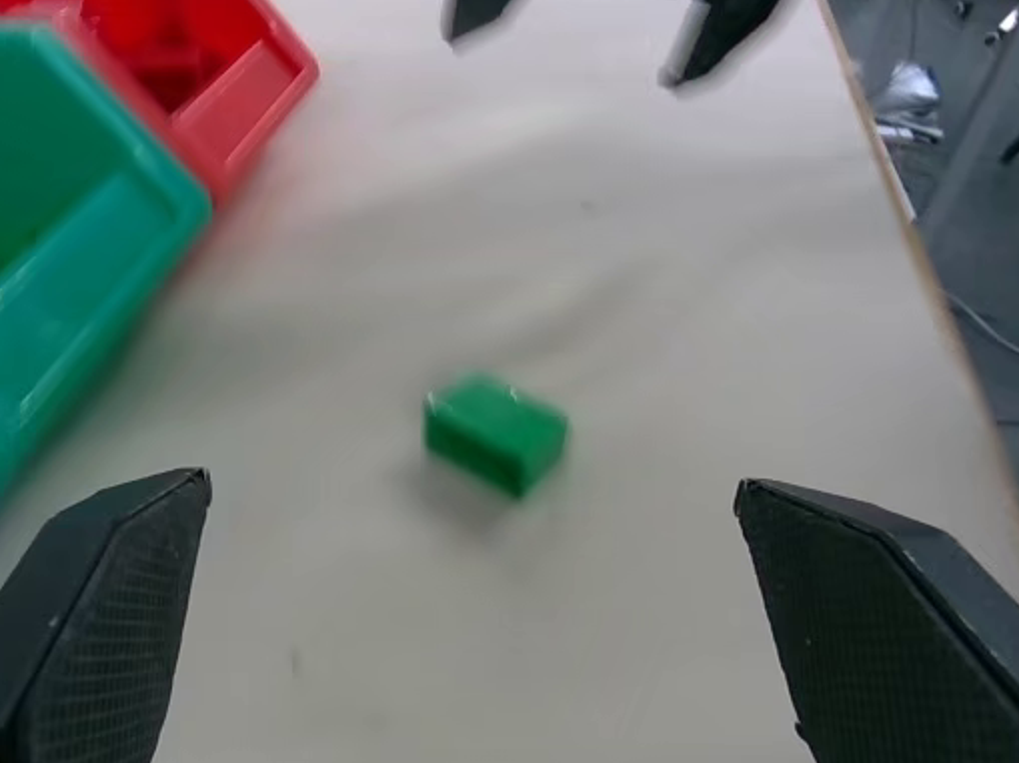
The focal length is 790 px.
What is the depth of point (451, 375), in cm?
23.5
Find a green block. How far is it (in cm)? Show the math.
Pixel: (485, 427)
Endpoints: (429, 396), (556, 464)
Apparent size = √((556 - 429)² + (464 - 396)²) = 144 px
Actual size ≈ 3.7 cm
Depth = focal length · actual size / apparent size = 790 · 3.7 / 144 = 20.3 cm
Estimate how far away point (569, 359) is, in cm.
24.0
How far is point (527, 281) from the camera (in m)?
0.27
